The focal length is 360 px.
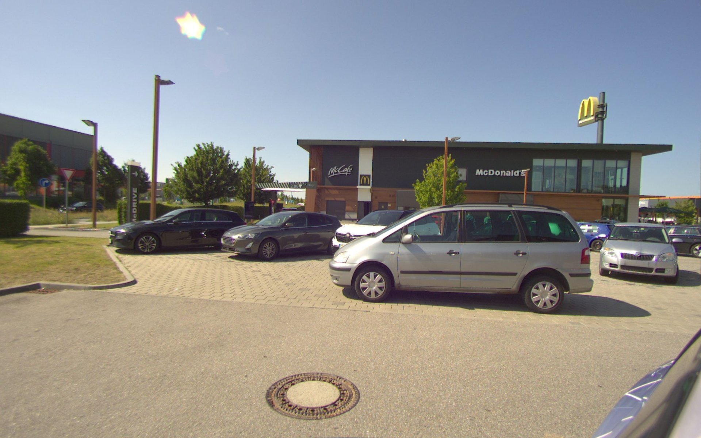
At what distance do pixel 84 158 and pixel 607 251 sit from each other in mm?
73876

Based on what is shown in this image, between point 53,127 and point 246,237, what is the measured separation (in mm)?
63556

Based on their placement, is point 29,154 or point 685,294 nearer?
point 685,294

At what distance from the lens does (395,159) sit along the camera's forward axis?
1711 inches

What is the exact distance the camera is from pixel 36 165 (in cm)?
4397

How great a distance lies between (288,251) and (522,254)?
7049 millimetres

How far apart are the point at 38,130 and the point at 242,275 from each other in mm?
64072

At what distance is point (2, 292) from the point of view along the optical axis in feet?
19.5

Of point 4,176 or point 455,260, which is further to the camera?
point 4,176

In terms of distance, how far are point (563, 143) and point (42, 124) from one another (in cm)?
7067

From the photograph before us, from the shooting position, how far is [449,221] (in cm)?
749

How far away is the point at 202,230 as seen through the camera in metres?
12.0

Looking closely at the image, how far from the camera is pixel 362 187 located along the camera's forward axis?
44120mm

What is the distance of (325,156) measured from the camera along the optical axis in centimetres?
4457

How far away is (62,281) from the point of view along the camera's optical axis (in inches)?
262

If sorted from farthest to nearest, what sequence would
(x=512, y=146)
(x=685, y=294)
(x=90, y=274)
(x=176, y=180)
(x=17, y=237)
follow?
(x=512, y=146) → (x=176, y=180) → (x=17, y=237) → (x=685, y=294) → (x=90, y=274)

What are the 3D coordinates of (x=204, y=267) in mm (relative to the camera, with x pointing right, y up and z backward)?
(-3547, -1268, -9089)

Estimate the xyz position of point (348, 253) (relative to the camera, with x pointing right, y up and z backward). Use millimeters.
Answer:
(39, -666, -6448)

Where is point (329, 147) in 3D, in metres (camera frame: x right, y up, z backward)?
(-1.98, 7.96, -44.48)

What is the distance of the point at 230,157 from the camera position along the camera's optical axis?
98.6 ft

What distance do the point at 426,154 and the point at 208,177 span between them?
83.4ft

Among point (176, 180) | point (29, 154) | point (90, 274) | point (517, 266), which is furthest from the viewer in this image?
point (29, 154)

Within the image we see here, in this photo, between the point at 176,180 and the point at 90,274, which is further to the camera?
the point at 176,180
